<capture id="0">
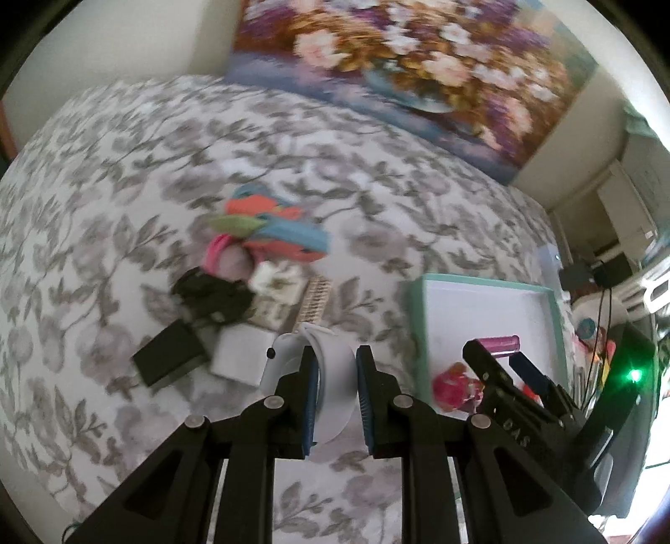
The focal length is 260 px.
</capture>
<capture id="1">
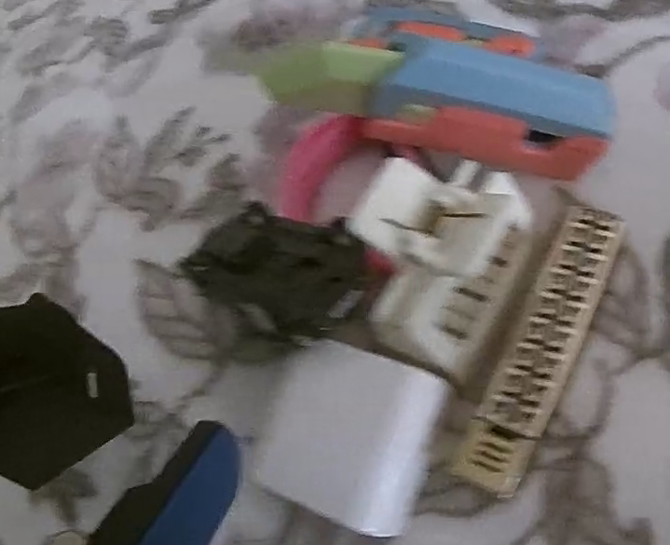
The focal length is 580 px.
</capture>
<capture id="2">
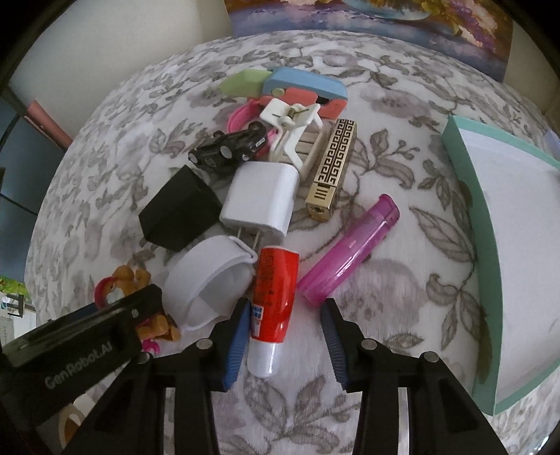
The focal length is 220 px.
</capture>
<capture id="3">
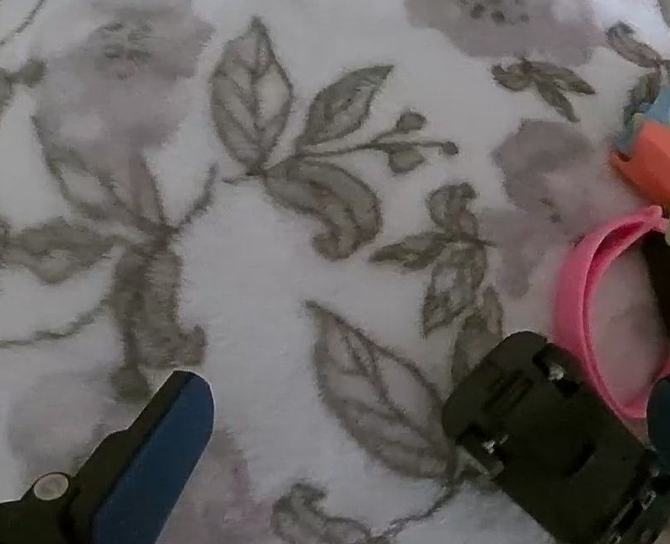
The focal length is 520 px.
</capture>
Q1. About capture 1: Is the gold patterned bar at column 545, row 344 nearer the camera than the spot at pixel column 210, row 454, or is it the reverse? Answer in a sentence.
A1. The gold patterned bar at column 545, row 344 and the spot at pixel column 210, row 454 differ in depth, and the closer of them is the spot at pixel column 210, row 454.

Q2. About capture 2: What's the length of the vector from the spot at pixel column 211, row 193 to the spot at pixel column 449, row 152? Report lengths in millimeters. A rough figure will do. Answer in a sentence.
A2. The spot at pixel column 211, row 193 and the spot at pixel column 449, row 152 are 198 millimetres apart.

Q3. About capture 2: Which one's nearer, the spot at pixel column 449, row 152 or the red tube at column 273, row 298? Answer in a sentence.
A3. Between the red tube at column 273, row 298 and the spot at pixel column 449, row 152, the nearer to the camera turns out to be the red tube at column 273, row 298.

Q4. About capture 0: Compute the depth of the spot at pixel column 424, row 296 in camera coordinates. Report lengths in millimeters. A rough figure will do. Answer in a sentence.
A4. In camera coordinates, the spot at pixel column 424, row 296 has a depth of 224 millimetres.

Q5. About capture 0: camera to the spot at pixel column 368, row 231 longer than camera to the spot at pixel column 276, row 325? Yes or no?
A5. Yes.

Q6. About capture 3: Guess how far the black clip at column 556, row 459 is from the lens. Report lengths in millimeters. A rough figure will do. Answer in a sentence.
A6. The camera is separated from the black clip at column 556, row 459 by 105 millimetres.

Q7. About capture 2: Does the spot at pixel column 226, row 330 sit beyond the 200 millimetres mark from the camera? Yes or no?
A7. No.

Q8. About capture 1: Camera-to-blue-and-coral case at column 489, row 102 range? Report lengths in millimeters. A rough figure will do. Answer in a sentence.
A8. In camera coordinates, the blue-and-coral case at column 489, row 102 has a depth of 141 millimetres.

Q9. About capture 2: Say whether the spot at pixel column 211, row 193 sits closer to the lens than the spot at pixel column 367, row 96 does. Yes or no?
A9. Yes.

